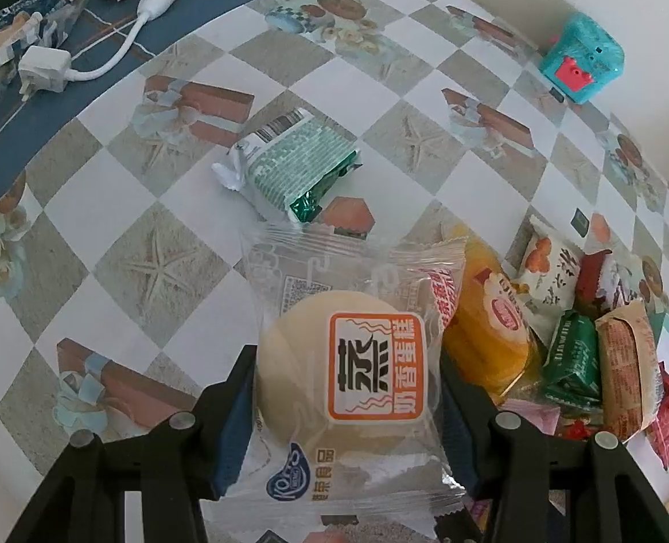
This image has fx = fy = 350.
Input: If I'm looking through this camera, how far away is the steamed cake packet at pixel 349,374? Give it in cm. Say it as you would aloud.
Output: Nine centimetres.
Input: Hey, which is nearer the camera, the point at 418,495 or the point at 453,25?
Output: The point at 418,495.
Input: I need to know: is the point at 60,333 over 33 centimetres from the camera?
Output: No.
